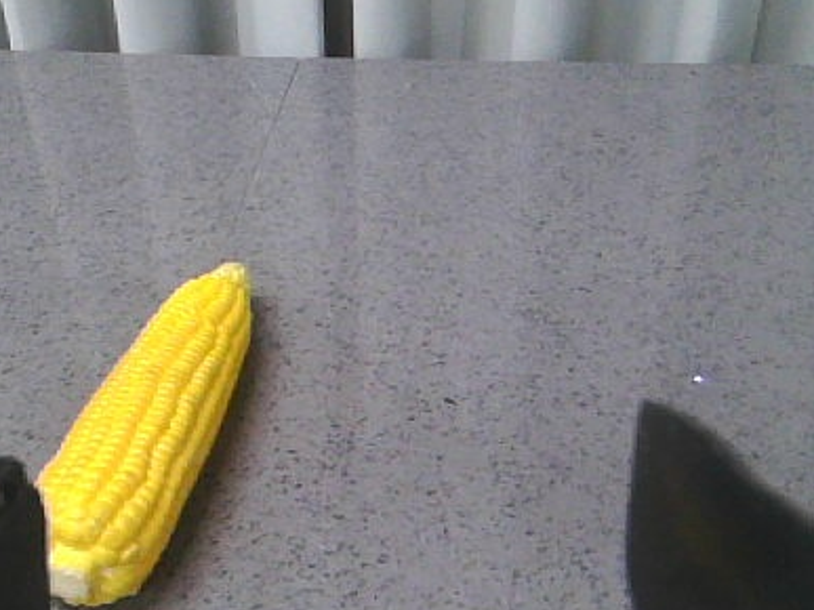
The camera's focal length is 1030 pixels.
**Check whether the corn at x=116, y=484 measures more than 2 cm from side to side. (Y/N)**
Y

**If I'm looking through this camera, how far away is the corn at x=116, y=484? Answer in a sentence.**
Relative to the camera, the corn at x=116, y=484 sits at a depth of 34.2 cm.

